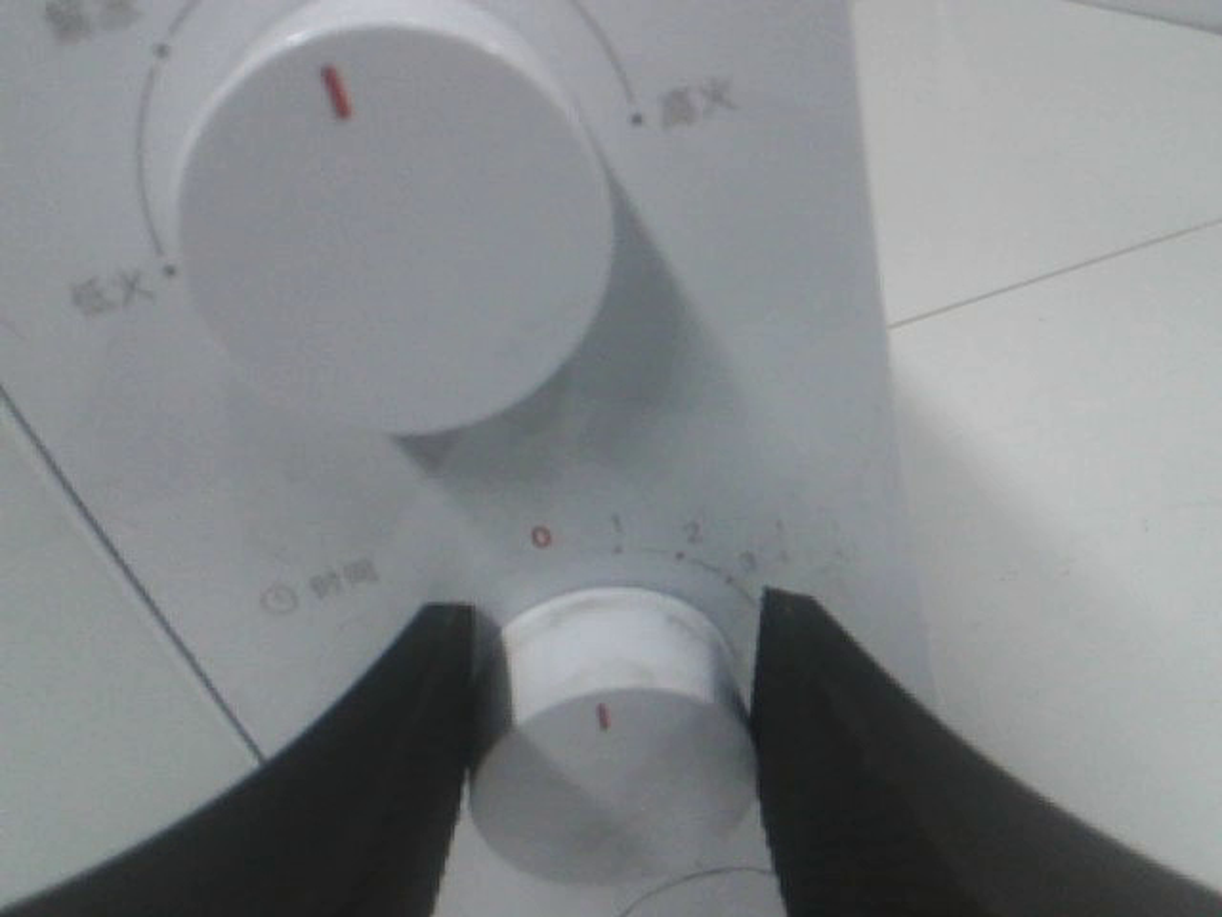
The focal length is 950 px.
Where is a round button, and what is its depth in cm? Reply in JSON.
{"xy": [396, 220], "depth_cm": 7.9}
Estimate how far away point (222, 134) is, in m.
0.074
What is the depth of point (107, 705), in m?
0.120
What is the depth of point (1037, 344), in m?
0.362
